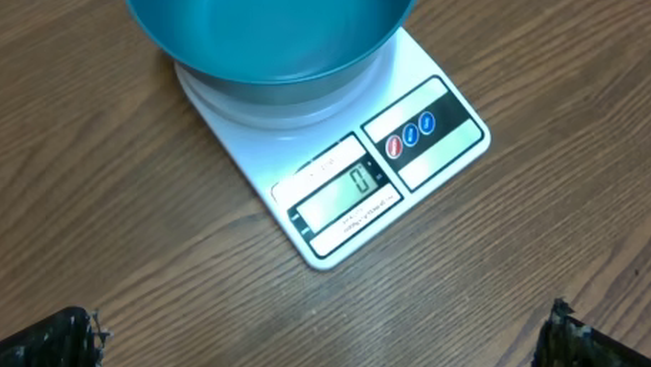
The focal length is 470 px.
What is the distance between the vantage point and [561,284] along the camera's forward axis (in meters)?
0.301

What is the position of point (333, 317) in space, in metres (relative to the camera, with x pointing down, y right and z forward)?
(0.084, 0.005, 0.292)

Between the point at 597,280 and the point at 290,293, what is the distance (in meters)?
0.199

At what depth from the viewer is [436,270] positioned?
11.89 inches

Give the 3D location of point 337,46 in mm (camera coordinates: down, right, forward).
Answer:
(-90, 8, 301)

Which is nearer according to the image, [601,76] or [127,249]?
[127,249]

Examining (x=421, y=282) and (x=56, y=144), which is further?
(x=56, y=144)

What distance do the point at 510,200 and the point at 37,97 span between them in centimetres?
34.3

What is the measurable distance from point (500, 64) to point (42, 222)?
1.122 feet

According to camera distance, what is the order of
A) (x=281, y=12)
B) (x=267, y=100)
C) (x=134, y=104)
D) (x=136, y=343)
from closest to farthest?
(x=267, y=100), (x=136, y=343), (x=281, y=12), (x=134, y=104)

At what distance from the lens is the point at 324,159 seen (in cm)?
30.0

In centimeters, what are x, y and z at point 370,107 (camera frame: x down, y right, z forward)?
(-5.1, 3.0, 31.0)

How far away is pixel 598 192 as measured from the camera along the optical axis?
1.049 ft

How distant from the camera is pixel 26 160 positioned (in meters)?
0.317

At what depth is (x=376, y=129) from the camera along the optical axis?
307 mm

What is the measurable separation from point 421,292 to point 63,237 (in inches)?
9.28

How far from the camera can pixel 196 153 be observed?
32.1cm

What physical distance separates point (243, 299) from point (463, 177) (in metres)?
0.168

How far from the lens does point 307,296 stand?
11.63 inches

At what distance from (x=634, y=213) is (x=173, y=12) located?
33.3 cm

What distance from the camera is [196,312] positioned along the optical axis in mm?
291

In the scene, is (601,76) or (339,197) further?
(601,76)

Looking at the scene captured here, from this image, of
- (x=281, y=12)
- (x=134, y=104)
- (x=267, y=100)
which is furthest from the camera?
(x=134, y=104)
